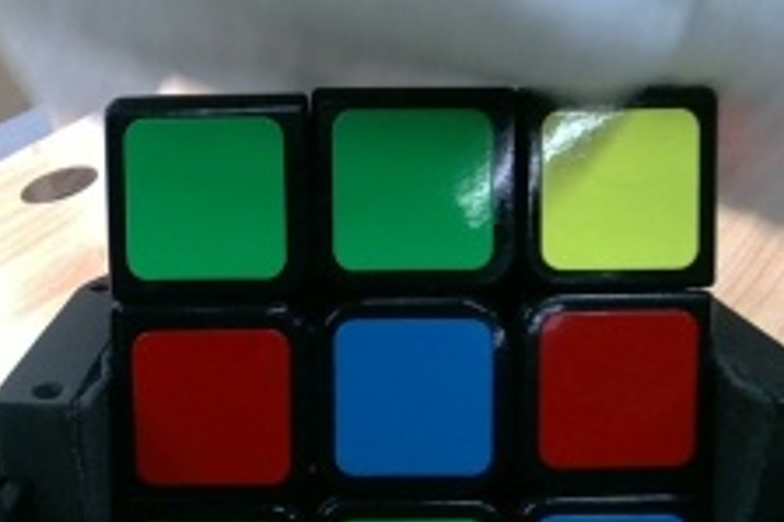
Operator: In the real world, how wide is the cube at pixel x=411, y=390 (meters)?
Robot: About 0.015 meters, judging by the image.
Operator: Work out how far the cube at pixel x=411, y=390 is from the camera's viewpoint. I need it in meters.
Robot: Somewhere near 0.075 meters.
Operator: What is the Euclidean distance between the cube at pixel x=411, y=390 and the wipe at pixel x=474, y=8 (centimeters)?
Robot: Estimated: 3.9 centimeters.
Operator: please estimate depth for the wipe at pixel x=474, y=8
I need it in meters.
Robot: Close to 0.077 meters.
